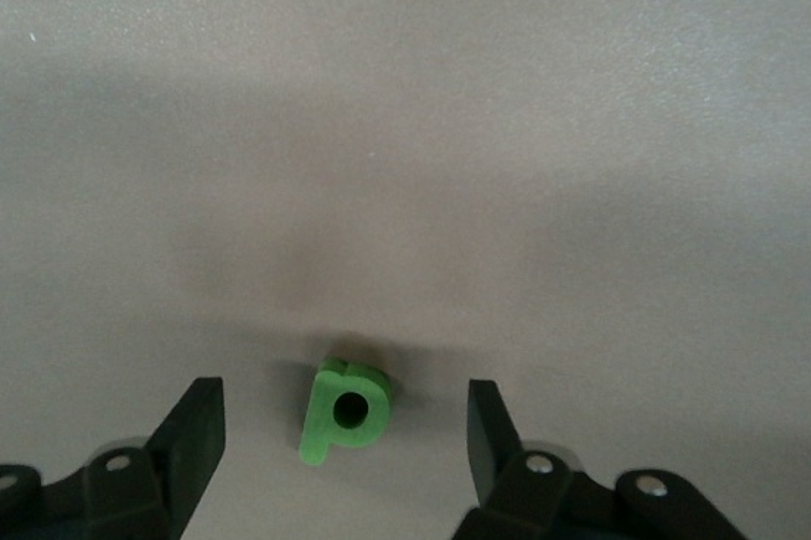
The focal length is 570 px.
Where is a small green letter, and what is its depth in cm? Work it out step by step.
Location: (351, 393)
Opposite edges: (309, 408), (386, 425)
Size in pixels = √((386 − 309)² + (425 − 408)²) = 79 px
True size ≈ 2.3 cm
Depth = focal length × true size / size in pixels = 570 × 2.3 / 79 = 16.6 cm
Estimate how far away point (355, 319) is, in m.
0.17
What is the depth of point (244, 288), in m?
0.17
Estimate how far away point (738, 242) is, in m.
0.16
